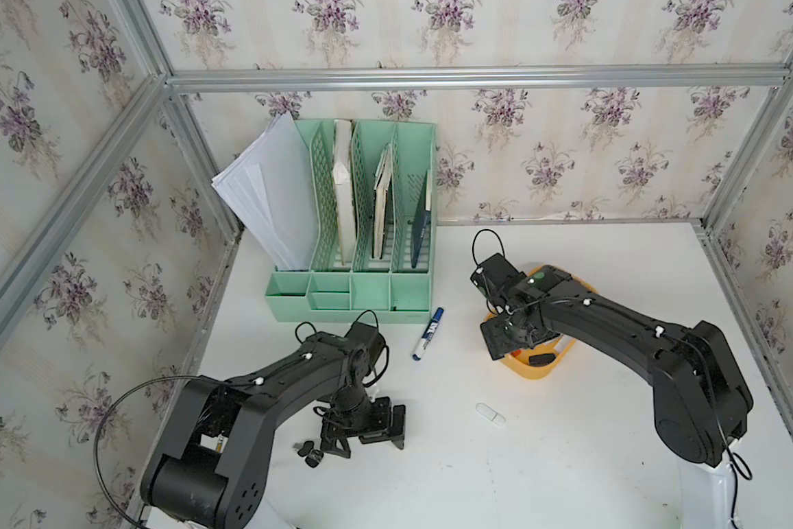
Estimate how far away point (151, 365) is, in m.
0.950
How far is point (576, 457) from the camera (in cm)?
87.8
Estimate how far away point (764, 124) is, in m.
1.042
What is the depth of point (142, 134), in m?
0.860
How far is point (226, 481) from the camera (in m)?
0.448
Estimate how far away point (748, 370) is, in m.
0.999
